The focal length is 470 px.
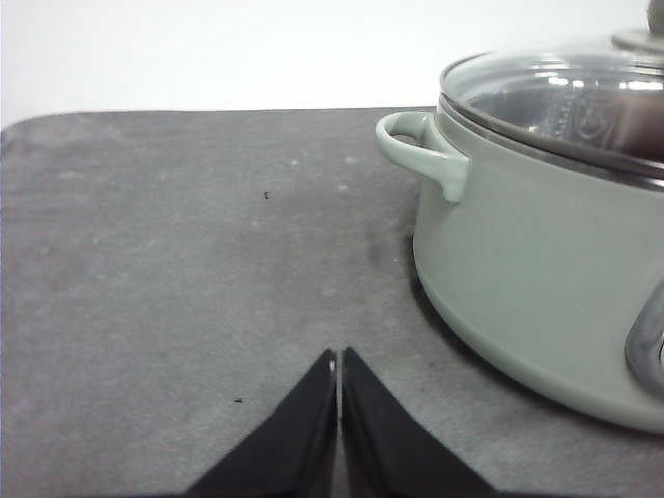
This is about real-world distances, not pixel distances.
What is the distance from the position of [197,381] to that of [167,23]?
0.55m

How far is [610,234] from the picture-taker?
0.607 feet

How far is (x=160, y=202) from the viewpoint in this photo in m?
0.45

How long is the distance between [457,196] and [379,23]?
51.7 centimetres

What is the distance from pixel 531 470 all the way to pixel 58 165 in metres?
0.54

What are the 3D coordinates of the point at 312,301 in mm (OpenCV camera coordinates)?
(-23, 37, 330)

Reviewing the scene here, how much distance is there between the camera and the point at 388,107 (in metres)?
0.72

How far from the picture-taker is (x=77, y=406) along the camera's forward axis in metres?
0.25

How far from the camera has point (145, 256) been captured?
0.37 metres

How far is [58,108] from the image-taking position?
0.68 metres

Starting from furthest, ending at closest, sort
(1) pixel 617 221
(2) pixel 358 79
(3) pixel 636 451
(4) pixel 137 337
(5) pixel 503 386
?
(2) pixel 358 79 → (4) pixel 137 337 → (5) pixel 503 386 → (3) pixel 636 451 → (1) pixel 617 221

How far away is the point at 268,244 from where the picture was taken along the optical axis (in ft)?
1.29

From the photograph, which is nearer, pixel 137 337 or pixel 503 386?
pixel 503 386

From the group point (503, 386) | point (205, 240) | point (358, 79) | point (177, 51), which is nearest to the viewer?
point (503, 386)

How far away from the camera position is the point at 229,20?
2.109 ft

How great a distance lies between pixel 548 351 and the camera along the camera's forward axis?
223 millimetres

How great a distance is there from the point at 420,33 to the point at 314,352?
0.55m

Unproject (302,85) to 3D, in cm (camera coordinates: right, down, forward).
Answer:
(-6.4, -24.1, 70.0)

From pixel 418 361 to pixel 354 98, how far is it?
0.53 m

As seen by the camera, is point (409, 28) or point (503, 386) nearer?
point (503, 386)

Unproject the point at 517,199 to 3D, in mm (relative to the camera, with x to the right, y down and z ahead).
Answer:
(76, -21, 208)

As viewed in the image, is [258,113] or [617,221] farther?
[258,113]

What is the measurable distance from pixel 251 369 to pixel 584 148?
206mm
